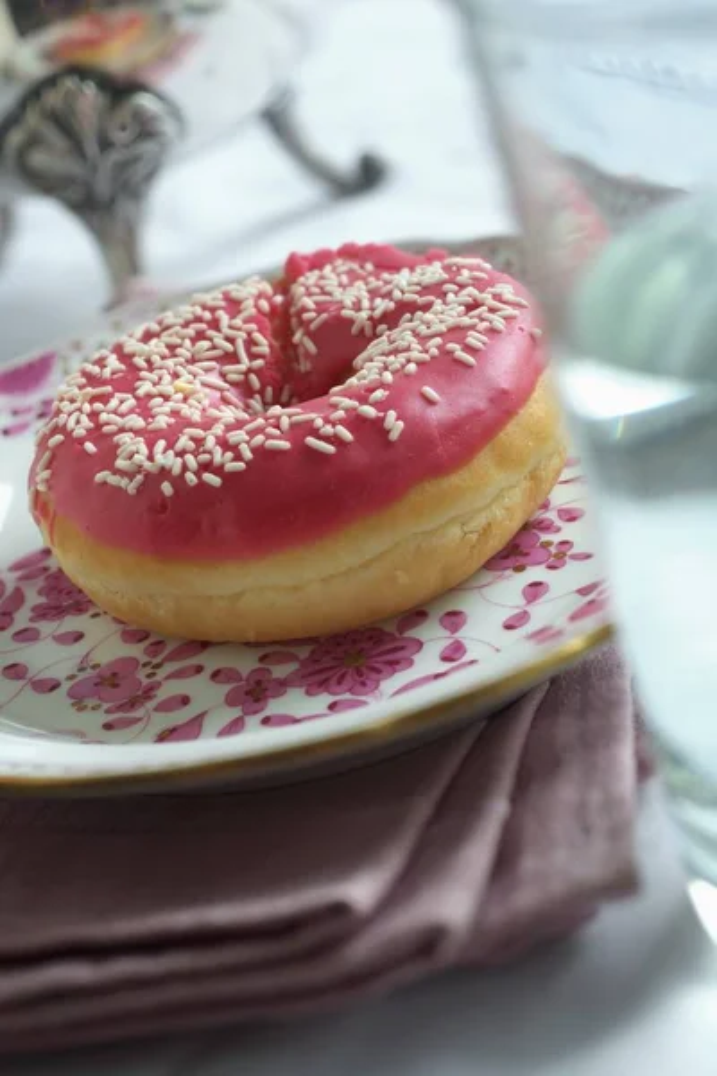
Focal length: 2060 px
The doughnut at (302, 449), length end to end in millimeters? Roughly is fine.
86
